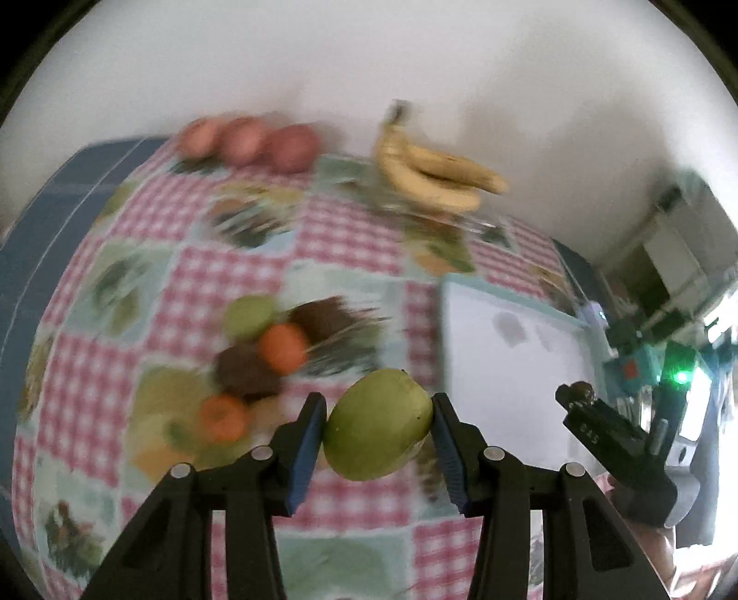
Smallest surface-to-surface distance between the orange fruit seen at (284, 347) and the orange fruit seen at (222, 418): 3.6 cm
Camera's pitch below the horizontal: 52 degrees
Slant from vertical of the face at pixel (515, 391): 89 degrees
